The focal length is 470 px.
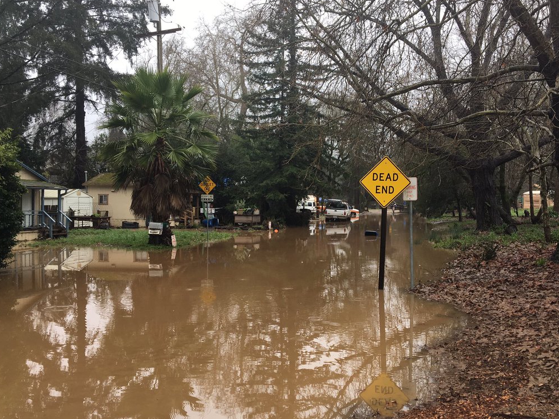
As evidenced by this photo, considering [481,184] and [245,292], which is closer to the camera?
[245,292]

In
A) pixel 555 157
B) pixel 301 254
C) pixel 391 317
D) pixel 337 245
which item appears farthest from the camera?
pixel 337 245

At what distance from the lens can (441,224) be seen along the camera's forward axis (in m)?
41.0

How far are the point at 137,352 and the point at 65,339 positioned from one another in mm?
1603

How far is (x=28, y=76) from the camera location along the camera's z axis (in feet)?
119

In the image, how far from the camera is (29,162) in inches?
1469

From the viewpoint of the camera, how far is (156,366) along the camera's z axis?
649 centimetres

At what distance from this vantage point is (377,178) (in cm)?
1099

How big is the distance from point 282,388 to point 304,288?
660 cm

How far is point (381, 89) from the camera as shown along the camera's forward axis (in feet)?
35.9

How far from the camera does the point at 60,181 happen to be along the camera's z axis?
134 feet

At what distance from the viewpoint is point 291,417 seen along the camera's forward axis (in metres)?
4.94

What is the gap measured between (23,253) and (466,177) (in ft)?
70.5

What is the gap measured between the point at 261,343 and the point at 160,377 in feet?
6.09

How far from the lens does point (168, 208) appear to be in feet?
68.2

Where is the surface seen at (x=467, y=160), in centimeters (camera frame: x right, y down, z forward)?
(746, -193, 1854)

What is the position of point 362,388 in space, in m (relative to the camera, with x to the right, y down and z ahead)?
(0.99, 2.13, 5.58)

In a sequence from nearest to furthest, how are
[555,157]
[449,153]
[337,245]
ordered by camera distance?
[555,157] < [449,153] < [337,245]

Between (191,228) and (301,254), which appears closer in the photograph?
(301,254)

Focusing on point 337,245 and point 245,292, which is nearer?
point 245,292

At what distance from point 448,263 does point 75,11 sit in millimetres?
32408

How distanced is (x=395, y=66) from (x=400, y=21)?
1.08m

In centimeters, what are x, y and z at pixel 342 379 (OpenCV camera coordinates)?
(79, 213, 591)
